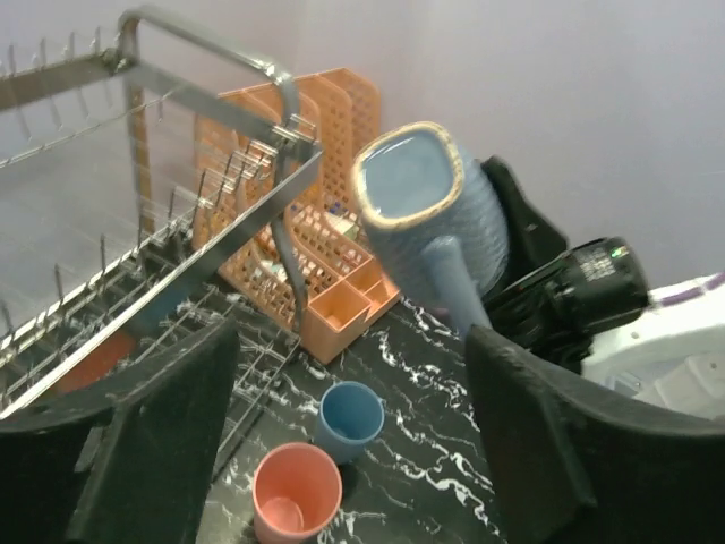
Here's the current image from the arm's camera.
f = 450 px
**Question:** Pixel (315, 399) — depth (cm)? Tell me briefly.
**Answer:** Looking through the camera, pixel (315, 399) is about 64.1 cm away.

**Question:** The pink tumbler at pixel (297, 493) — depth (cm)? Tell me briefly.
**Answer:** Looking through the camera, the pink tumbler at pixel (297, 493) is about 49.8 cm away.

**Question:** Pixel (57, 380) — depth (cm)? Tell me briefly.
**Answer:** Looking through the camera, pixel (57, 380) is about 21.1 cm away.

